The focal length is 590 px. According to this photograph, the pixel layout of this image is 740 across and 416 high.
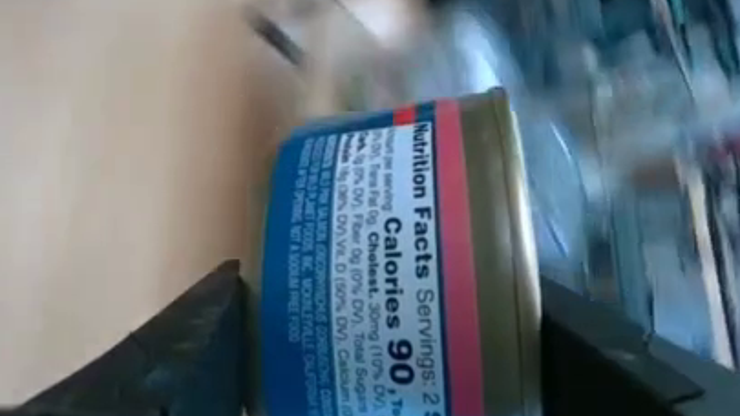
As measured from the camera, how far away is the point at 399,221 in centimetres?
8.5

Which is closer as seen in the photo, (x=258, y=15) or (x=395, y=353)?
(x=395, y=353)

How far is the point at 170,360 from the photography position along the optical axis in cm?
6.6

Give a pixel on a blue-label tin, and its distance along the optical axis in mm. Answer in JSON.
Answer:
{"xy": [397, 301], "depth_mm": 82}

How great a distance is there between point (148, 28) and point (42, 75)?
59 mm

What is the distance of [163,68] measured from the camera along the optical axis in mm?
255

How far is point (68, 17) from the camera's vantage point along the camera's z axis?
0.712 feet

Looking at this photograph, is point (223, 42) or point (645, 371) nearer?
point (645, 371)

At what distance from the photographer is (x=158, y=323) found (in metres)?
0.08

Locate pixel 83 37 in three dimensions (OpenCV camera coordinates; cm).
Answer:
(-11.4, -6.8, 22.2)

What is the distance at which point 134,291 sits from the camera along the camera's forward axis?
23.0cm

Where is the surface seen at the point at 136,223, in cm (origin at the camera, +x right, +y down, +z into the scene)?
(-9.6, 0.6, 23.4)

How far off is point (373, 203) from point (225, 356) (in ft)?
0.10

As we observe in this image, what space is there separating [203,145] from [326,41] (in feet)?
0.44

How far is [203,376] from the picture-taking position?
70 millimetres

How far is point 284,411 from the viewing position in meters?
0.09

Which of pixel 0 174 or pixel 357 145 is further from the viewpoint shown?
pixel 0 174

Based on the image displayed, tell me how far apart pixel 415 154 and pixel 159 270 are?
0.18 meters
